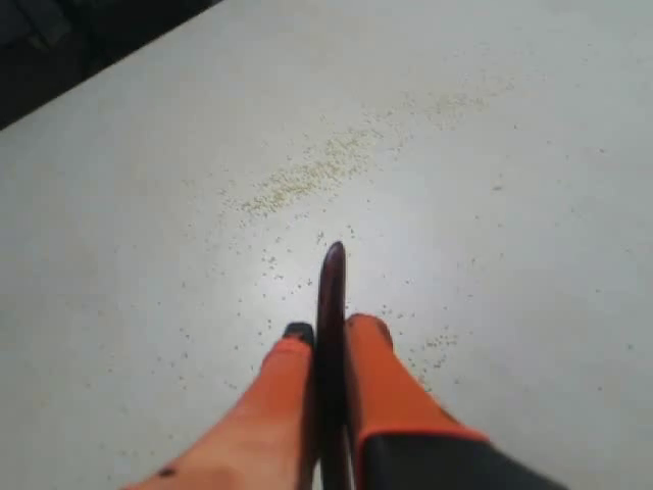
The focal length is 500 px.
Of the spot at pixel (381,30) and the spot at pixel (371,242), which sits deeper in the scene? Answer in a sentence.
Answer:
In terms of distance to the camera, between the spot at pixel (381,30) and the spot at pixel (371,242) the larger belongs to the spot at pixel (381,30).
How much farther from the camera is the spot at pixel (580,93) than the spot at pixel (396,294)? Answer in a sentence.
Answer:
The camera's distance to the spot at pixel (580,93) is greater than its distance to the spot at pixel (396,294) by 2.4 inches.
How far does the camera sit from the spot at pixel (543,90)? Answer in a sentence.
Answer:
Measured from the camera, the spot at pixel (543,90) is 14.8 inches away.
At what distance from the camera does the spot at pixel (548,76) appear? Answer in a sentence.
Answer:
Looking through the camera, the spot at pixel (548,76) is about 15.1 inches away.
Is the spot at pixel (29,375) out past 18 inches from the camera?
Answer:
No
Checking: how far is the spot at pixel (396,294) from the spot at pixel (543,90)? Answer in a sentence.
Answer:
The estimated distance from the spot at pixel (543,90) to the spot at pixel (396,294) is 7.8 inches.
